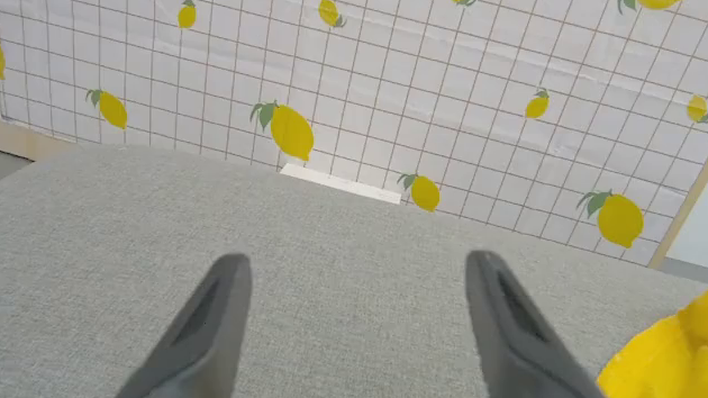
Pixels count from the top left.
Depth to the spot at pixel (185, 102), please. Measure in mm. 971
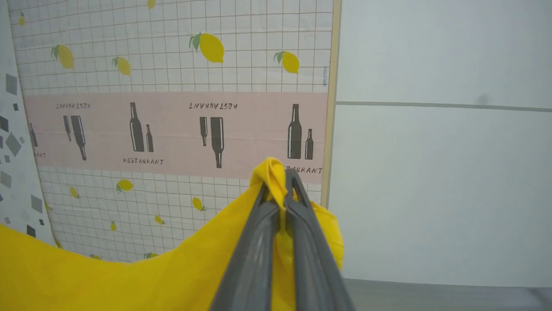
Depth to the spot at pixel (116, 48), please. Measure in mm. 724
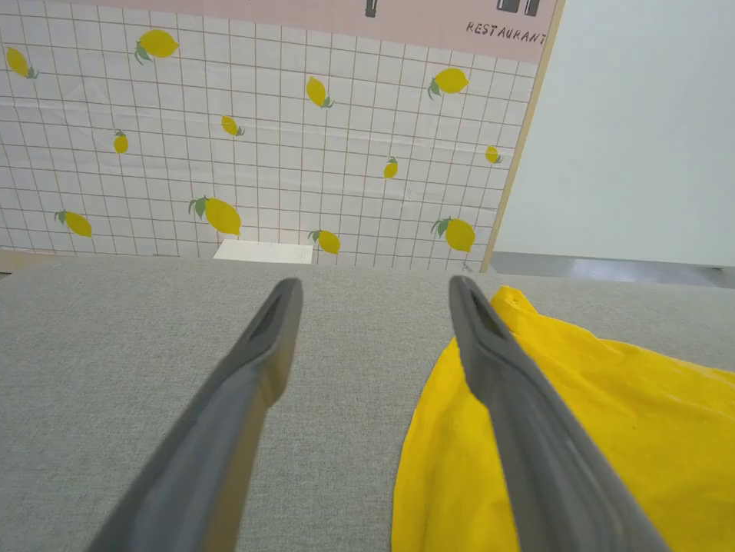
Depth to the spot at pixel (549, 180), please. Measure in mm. 1081
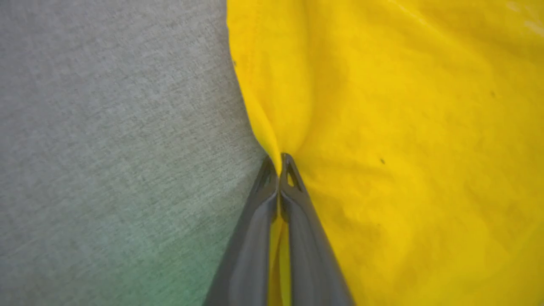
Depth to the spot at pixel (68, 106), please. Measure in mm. 81
